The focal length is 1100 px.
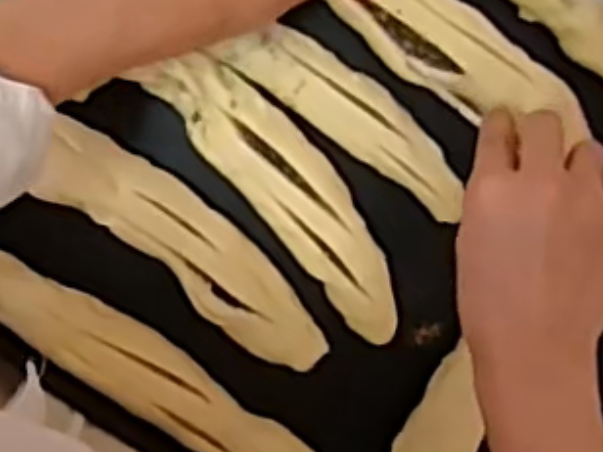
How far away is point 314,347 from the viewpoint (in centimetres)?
57.4

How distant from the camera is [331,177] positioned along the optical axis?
1.872 feet

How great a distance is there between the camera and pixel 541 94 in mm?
572

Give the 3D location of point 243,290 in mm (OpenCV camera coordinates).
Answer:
(-30, 34, 563)

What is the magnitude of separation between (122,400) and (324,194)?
14.9 cm

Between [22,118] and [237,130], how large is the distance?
7.09 inches

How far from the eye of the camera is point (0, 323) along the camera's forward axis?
1.821 feet

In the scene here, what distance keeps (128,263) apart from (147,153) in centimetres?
6.1

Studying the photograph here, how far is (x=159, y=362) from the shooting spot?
565mm

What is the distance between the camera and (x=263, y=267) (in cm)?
56.6

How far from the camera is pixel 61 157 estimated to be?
53.6cm

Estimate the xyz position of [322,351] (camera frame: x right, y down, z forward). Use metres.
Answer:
(0.011, 0.067, 0.577)

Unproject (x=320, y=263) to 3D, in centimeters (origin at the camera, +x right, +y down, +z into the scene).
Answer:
(0.9, 2.0, 57.0)

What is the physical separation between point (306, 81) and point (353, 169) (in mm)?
53

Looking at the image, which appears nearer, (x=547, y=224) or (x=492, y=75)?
(x=547, y=224)

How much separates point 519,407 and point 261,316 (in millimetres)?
169

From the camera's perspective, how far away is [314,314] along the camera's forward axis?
1.934ft

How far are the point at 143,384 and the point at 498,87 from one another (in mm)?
238

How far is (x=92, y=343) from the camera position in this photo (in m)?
0.557
